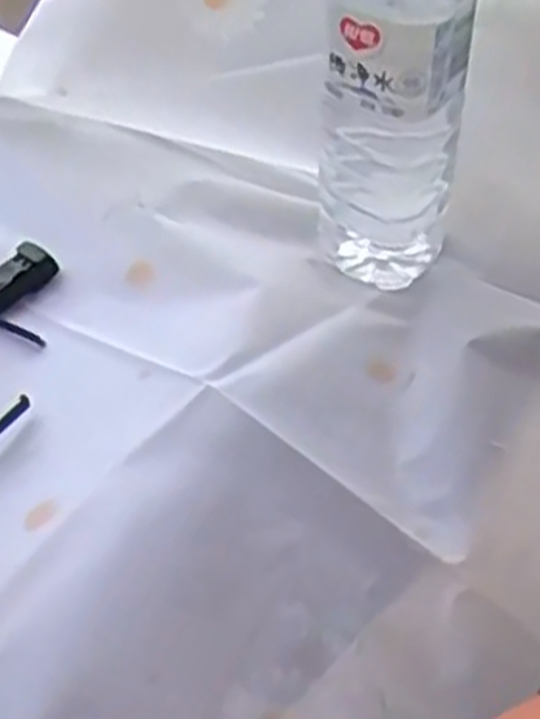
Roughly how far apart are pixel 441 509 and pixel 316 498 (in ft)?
0.17

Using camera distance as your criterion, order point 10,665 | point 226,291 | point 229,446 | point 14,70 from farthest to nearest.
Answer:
point 14,70 → point 226,291 → point 229,446 → point 10,665

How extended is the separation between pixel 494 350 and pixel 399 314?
0.06 m

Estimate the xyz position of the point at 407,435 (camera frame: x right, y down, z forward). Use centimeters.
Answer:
(6.0, 3.3, 43.9)

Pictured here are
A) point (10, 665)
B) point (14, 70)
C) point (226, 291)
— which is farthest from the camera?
point (14, 70)

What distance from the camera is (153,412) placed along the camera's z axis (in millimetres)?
433

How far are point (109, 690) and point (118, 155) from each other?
331mm

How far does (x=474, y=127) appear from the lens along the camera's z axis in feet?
1.58

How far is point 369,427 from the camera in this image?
0.44 m

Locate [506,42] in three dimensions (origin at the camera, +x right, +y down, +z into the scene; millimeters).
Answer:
(109, -146, 464)

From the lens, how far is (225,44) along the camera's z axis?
50.5 centimetres

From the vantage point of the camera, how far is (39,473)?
426 mm

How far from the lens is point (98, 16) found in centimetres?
52.0

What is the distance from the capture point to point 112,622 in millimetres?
369

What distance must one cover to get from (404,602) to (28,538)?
0.15 meters

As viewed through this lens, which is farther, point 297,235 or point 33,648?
point 297,235

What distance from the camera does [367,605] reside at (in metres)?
0.38

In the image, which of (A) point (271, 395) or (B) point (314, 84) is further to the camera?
(B) point (314, 84)

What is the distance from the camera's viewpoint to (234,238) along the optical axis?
526mm

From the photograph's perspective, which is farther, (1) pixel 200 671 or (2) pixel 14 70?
(2) pixel 14 70

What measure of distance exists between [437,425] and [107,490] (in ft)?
0.47

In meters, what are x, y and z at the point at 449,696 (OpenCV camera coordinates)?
(0.066, 0.124, 0.366)

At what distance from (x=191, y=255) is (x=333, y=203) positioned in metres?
0.08
